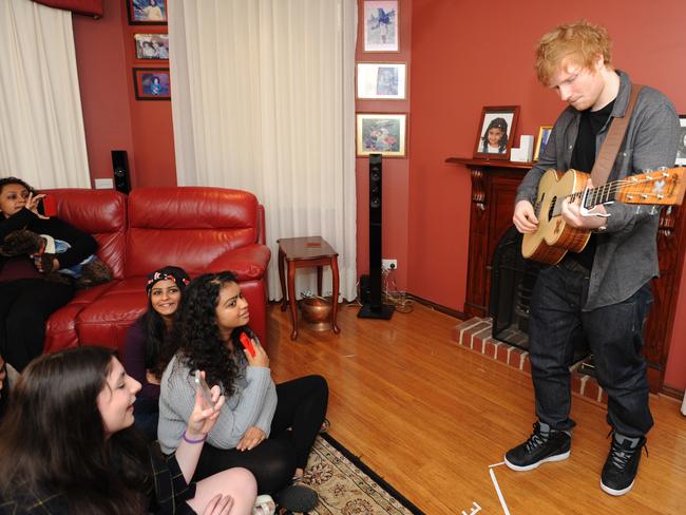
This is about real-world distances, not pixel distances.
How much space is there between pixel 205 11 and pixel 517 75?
2154 millimetres

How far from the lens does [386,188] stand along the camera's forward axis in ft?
12.6

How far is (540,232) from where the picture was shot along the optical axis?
182 centimetres

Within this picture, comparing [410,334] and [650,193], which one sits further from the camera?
[410,334]

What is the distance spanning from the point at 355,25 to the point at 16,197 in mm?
2448

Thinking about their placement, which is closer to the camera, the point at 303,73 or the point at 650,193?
the point at 650,193

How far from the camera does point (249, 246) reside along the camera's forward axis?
3051 mm

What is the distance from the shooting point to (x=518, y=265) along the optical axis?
2.91 metres

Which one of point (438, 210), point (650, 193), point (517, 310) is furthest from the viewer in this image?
point (438, 210)

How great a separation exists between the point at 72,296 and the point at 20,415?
6.35ft

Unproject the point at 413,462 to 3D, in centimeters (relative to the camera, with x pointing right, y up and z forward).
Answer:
(29, -86, 205)

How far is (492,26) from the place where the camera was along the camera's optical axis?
301cm

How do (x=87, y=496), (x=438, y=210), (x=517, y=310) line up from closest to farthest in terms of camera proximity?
(x=87, y=496), (x=517, y=310), (x=438, y=210)

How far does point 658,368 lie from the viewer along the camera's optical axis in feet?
8.09

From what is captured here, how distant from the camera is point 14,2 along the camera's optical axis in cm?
326

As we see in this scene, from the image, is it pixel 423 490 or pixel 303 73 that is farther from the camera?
pixel 303 73

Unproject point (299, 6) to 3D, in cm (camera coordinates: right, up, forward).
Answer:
(-31, 177, 347)

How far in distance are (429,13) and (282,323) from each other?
7.85 feet

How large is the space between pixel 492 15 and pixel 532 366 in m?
2.16

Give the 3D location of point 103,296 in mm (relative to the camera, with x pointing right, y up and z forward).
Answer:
(-1306, -210, 2693)

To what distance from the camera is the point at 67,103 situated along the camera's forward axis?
354cm

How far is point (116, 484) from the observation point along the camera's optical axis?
1071mm

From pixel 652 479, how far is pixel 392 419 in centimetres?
107
